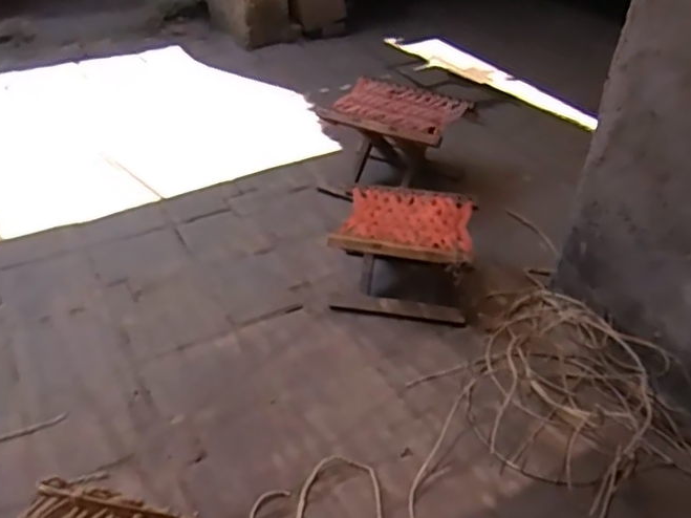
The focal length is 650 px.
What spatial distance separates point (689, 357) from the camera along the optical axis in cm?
116.3

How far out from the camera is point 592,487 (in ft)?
3.42

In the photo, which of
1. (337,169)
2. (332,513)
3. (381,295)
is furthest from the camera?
(337,169)

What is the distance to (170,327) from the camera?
1344mm

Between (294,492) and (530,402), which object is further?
(530,402)

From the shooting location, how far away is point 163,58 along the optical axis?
2.57 m

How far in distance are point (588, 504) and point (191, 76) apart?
78.75 inches

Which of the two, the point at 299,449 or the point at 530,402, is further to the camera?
the point at 530,402

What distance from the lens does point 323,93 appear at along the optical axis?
7.420ft

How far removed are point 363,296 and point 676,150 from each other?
26.03 inches

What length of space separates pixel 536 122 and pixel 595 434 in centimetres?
139.4

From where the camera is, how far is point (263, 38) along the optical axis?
2.72 m

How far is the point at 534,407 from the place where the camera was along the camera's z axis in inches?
47.59

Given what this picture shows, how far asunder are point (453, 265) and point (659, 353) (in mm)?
390

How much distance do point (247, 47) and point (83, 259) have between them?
1.47 metres

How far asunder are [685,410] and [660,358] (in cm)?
11.7

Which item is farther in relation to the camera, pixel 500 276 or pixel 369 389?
pixel 500 276

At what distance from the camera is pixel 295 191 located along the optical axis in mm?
1809

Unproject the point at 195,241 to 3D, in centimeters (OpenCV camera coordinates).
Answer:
(-36.7, -4.2, 158.6)

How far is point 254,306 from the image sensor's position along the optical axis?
1.39m

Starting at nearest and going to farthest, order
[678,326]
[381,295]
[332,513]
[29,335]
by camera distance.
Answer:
[332,513] → [678,326] → [29,335] → [381,295]

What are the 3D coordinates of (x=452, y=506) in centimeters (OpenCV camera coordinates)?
(16.9, 39.3, 103.9)

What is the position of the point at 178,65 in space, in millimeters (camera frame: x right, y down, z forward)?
(-646, -749, 2507)
